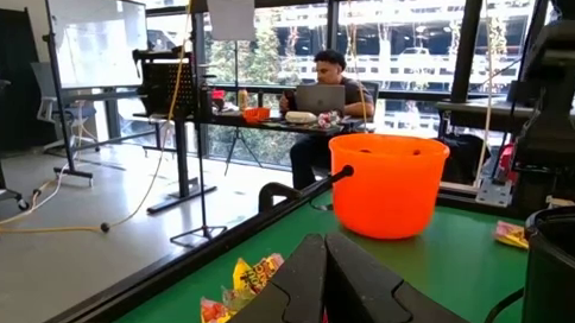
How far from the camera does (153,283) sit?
16.26 inches

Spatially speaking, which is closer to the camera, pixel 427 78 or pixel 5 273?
pixel 5 273

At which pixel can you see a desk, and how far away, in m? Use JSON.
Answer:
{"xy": [269, 124], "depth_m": 2.202}

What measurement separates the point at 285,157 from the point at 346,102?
4.759ft

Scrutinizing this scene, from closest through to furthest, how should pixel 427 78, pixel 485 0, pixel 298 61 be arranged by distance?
1. pixel 485 0
2. pixel 427 78
3. pixel 298 61

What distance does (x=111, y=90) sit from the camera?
3.62 metres

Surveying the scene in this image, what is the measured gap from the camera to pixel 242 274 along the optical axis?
1.375 ft

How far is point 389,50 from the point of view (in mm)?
3267

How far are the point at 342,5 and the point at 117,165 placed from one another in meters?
2.71

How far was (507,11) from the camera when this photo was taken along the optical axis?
2741 mm

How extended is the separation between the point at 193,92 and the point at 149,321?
2.07 m

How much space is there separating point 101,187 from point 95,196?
0.24 meters

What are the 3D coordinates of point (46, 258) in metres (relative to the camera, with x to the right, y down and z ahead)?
(-1.377, 0.552, 2.106)

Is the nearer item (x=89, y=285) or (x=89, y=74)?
(x=89, y=285)

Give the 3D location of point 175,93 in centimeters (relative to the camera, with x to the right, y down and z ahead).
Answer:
(-67.1, -40.5, 229.5)

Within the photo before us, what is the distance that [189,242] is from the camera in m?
2.34

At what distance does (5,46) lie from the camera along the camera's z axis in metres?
3.83

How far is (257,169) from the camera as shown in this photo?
387.2 cm
